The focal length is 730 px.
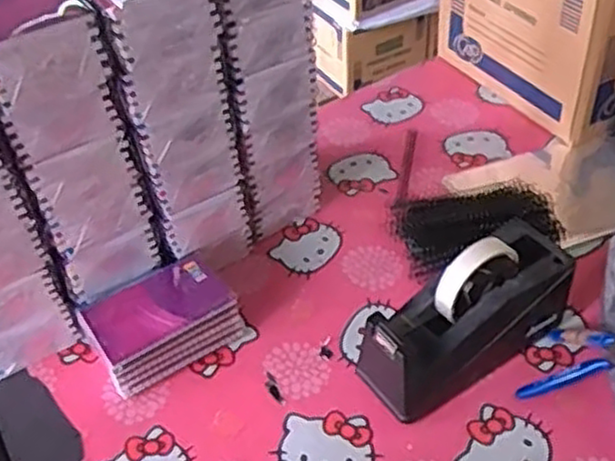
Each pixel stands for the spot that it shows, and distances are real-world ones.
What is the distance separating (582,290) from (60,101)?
575 millimetres

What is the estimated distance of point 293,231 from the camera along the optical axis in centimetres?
87.1

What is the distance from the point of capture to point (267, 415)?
0.69 m

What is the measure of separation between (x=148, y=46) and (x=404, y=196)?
0.40m

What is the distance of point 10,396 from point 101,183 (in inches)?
9.60

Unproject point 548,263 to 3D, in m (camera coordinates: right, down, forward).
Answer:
(0.222, 0.031, 0.673)

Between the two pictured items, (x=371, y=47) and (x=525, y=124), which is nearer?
(x=525, y=124)

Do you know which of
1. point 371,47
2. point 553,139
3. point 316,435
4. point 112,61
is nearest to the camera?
point 112,61

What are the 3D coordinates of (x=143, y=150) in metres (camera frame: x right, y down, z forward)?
(-0.150, -0.074, 0.670)

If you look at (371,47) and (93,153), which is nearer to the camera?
(93,153)

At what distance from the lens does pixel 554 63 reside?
3.038 feet

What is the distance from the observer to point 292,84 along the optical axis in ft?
2.41

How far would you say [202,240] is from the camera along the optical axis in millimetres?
778

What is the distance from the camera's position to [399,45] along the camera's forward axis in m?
2.48

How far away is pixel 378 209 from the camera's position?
88.3cm

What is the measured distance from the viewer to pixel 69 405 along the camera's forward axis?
714 millimetres

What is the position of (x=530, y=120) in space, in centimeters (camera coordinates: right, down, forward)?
(30.3, -14.9, 98.8)

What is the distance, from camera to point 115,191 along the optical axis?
68.5cm

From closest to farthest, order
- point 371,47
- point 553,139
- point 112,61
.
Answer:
point 112,61, point 553,139, point 371,47

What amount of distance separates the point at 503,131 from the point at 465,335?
0.43m

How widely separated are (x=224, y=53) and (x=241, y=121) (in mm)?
79

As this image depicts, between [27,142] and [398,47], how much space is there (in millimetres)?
2026

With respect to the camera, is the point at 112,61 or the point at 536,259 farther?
the point at 536,259
